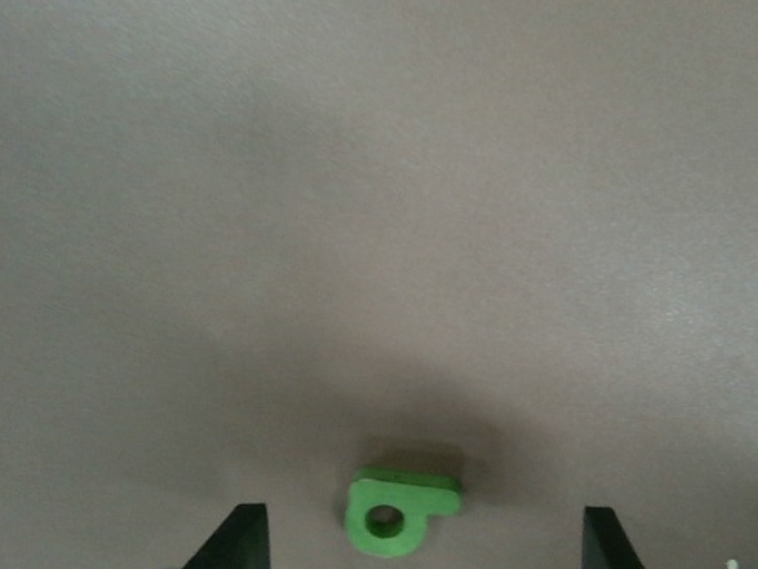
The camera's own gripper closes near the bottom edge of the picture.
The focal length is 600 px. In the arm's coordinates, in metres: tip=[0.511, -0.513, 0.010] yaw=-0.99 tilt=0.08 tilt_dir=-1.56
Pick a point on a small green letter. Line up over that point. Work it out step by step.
Small green letter: pixel (396, 506)
Where the gripper would land: (424, 535)
Offset right in the image ≈ -0.008 m
Offset up in the image ≈ 0.009 m
Image right, in the arm's axes = (cos(yaw), sin(yaw)) = (cos(-0.99), sin(-0.99)) = (0.549, -0.836)
Image up, in the arm's axes = (-sin(yaw), cos(yaw)) = (0.836, 0.549)
Move = offset right × image right + offset up × image up = -0.008 × (0.549, -0.836) + 0.009 × (0.836, 0.549) = (0.003, 0.012) m
New position = tip + move = (0.511, -0.513) + (0.003, 0.012) = (0.514, -0.501) m
Distance to move = √(0.003² + 0.012²) = 0.012 m
Already lined up (within 0.02 m)? 0.012 < 0.02, so yes
